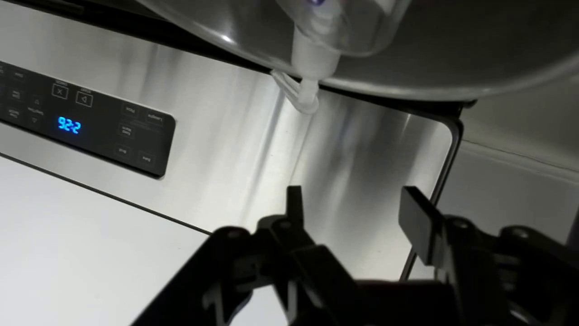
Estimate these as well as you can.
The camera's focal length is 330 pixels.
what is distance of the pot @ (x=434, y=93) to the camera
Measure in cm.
17.0
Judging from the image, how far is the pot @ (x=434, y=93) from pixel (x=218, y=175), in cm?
21.0
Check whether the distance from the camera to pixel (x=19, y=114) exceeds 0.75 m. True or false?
false
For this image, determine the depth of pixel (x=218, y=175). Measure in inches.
12.5
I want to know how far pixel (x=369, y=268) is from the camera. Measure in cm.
29.3
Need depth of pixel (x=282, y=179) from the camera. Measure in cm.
30.3
